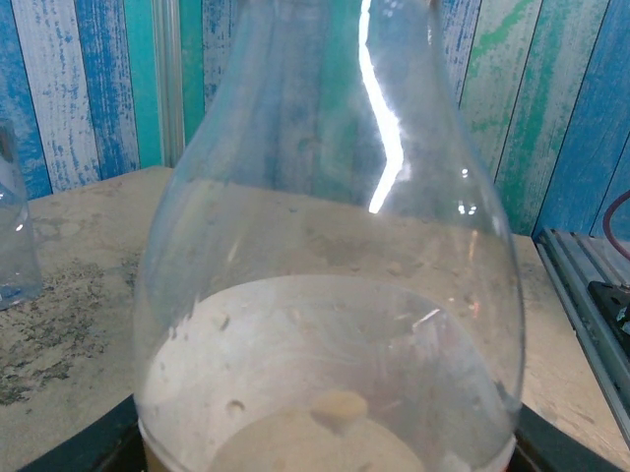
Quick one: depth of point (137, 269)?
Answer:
40.2 centimeters
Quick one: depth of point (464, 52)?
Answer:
58.2 centimeters
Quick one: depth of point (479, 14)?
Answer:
55.8 centimeters
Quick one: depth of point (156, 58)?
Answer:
74.3 centimeters
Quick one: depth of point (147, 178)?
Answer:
70.1 centimeters
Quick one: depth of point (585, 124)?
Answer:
56.8 centimeters
